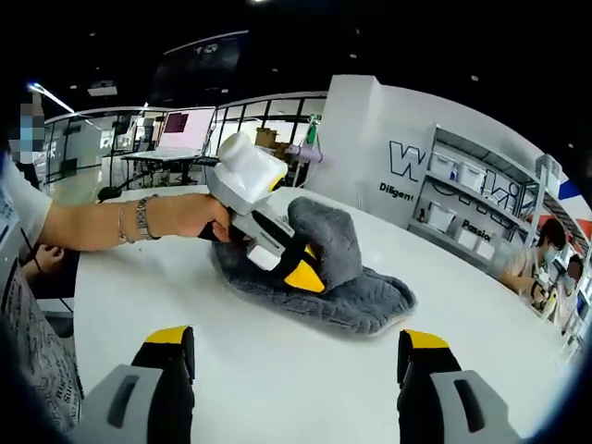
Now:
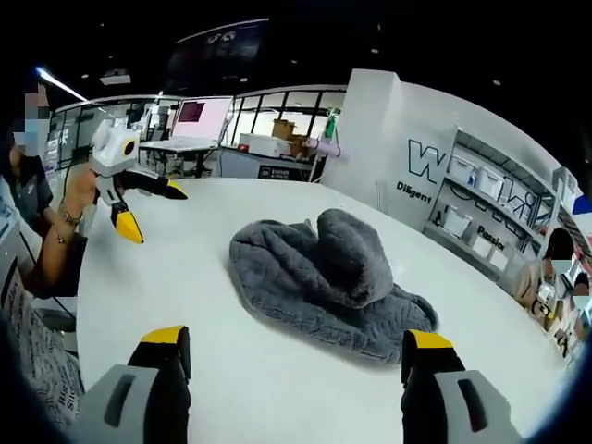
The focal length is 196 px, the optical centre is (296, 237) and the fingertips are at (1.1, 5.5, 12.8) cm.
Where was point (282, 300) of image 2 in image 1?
[262, 282]
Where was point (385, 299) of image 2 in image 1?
[357, 278]
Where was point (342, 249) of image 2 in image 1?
[311, 236]
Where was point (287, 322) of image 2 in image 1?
[264, 300]
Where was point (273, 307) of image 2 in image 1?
[254, 289]
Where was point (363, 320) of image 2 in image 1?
[333, 294]
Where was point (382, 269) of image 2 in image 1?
[351, 252]
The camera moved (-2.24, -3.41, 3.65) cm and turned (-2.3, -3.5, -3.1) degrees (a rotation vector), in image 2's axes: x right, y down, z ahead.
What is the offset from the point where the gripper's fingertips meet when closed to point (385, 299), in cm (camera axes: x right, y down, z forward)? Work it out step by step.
In image 1: (357, 278)
Lens distortion: too large to triangulate
Estimated depth ≈ 28.8 cm
Right of the camera ≈ 14.7 cm
Down from the camera ≈ 10.2 cm
Offset = (right, down, depth) - fingertips = (14.7, 10.2, 28.8) - (1.1, 5.5, 12.8) = (13.6, 4.7, 16.0) cm
Between the fingers? no
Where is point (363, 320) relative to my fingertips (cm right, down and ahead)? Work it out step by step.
In image 1: (333, 294)
Lens distortion: too large to triangulate
Estimated depth ≈ 24.0 cm
Right of the camera ≈ 9.2 cm
Down from the camera ≈ 11.4 cm
Offset = (right, down, depth) - fingertips = (9.2, 11.4, 24.0) - (1.1, 5.5, 12.8) = (8.1, 5.9, 11.2) cm
Between the fingers? no
